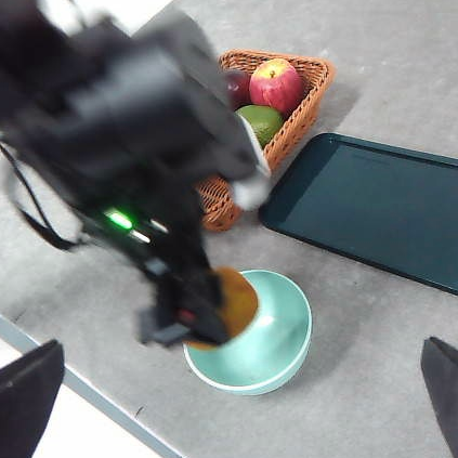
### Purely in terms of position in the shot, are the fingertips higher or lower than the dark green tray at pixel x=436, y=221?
lower

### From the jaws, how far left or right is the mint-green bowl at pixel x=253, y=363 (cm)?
right by 1.0

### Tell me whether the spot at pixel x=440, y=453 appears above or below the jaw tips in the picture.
below

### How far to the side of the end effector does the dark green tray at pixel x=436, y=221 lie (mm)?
right by 202

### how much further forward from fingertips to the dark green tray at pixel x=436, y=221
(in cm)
37.7

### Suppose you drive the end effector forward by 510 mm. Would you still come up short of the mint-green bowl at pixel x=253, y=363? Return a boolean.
false

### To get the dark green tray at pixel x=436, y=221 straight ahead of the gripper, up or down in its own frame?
down

